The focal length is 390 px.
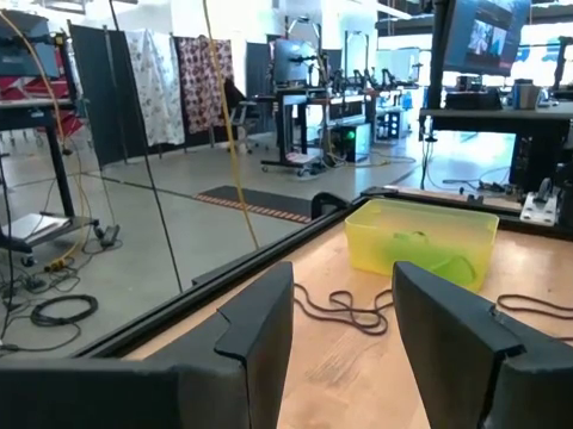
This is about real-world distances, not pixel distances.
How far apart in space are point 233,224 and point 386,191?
2.32 metres

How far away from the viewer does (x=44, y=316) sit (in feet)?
6.43

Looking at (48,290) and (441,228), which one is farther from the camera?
(48,290)

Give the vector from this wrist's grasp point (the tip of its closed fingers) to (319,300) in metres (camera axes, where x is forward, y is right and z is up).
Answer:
(0.344, 0.023, -0.082)

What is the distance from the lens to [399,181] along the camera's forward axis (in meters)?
3.82

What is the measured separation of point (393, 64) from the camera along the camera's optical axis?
4.78 metres

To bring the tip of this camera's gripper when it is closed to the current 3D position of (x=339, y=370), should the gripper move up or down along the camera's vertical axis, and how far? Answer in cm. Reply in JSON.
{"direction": "down", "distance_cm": 11.9}

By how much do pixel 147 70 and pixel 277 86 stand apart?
176.0cm

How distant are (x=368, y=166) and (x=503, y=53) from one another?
125.80 inches

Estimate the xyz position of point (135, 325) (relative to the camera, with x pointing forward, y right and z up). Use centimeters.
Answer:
(39.0, -14.9, -11.1)

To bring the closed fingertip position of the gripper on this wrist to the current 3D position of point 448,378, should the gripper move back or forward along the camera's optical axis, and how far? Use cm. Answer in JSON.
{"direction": "back", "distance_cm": 3.6}

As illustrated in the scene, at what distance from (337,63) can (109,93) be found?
2.78 meters

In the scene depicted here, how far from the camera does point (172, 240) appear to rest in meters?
2.81

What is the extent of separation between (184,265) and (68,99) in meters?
1.40

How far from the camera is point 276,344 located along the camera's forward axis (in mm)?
81

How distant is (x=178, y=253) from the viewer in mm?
2587

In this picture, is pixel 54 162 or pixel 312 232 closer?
pixel 312 232

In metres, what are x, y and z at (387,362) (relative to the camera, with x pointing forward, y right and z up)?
(0.347, 0.093, -0.136)

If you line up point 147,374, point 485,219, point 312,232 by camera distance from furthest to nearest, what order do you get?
point 312,232 > point 485,219 > point 147,374

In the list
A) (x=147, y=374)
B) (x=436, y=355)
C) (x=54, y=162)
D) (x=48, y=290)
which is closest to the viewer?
(x=147, y=374)

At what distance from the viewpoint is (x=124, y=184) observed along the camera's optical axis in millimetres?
4305

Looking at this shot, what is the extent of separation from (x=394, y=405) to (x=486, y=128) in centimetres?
110.3

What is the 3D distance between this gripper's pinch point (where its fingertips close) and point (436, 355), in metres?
0.04

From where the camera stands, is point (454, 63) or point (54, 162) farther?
point (54, 162)

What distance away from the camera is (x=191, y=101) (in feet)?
17.71

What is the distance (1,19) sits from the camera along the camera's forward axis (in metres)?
2.19

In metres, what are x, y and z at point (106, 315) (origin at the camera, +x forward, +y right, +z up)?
(1.953, -0.887, -0.501)
